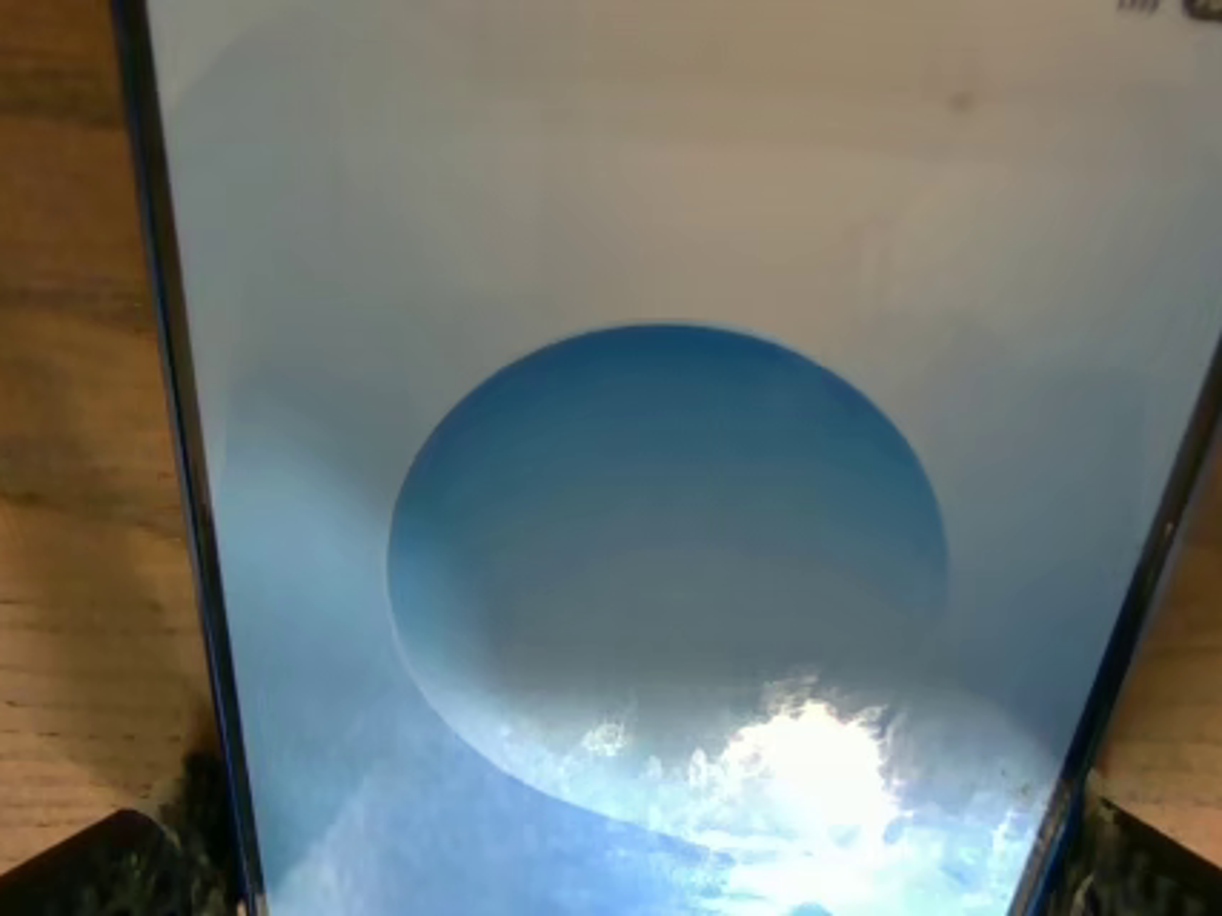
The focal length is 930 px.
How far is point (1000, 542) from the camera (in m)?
0.07
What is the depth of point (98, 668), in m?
0.09
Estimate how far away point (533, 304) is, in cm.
6.4
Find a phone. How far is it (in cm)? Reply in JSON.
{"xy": [711, 310], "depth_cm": 6.4}
